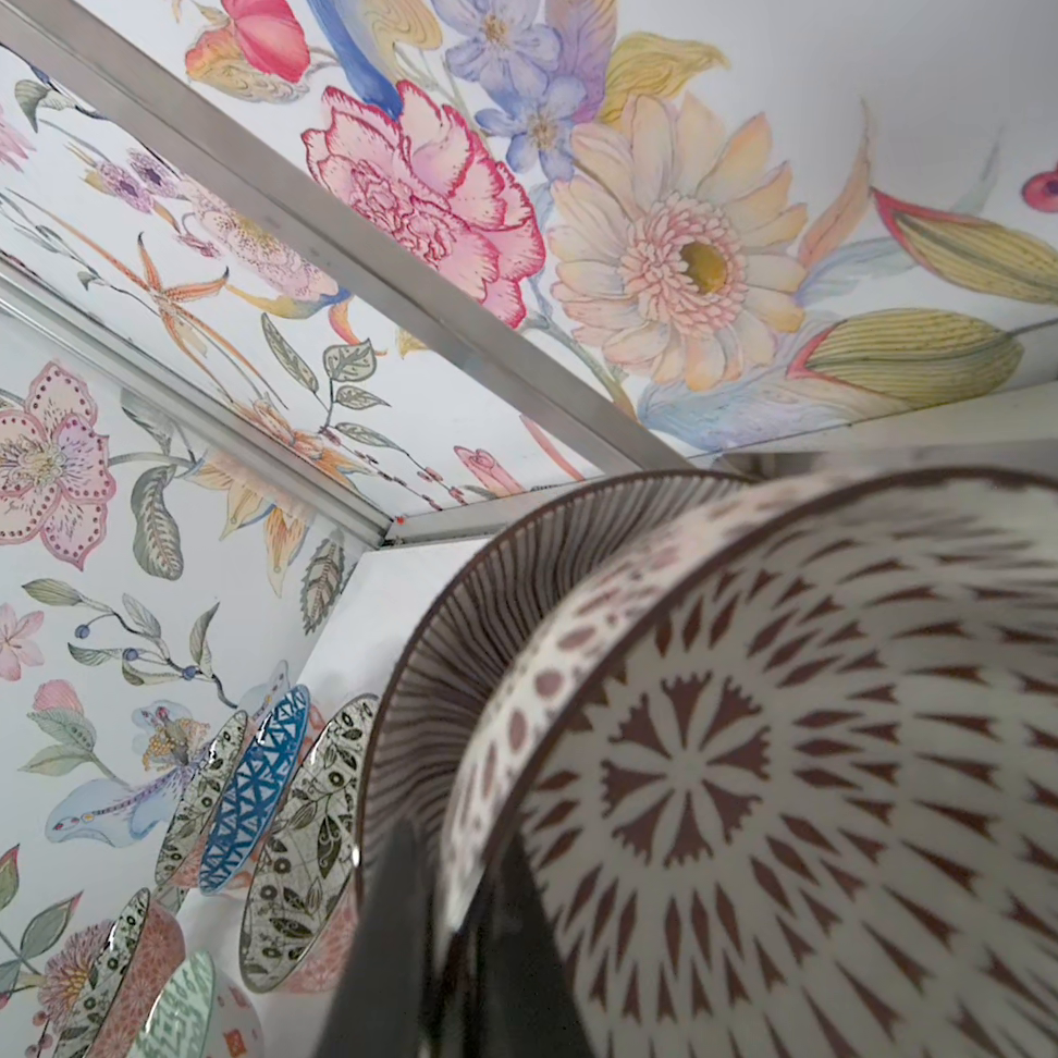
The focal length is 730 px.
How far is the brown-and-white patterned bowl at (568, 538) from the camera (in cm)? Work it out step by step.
Physical size: about 7.2 cm
Edge pixels: (356, 813), (651, 472)
Size in the image = sqrt((651 - 356)^2 + (813 - 472)^2) = 451 px
Distance = focal length * physical size / size in the image = 730 * 7.2 / 451 = 11.7 cm
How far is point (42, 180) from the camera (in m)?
0.51
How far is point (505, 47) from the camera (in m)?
0.24
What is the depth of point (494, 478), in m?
0.55
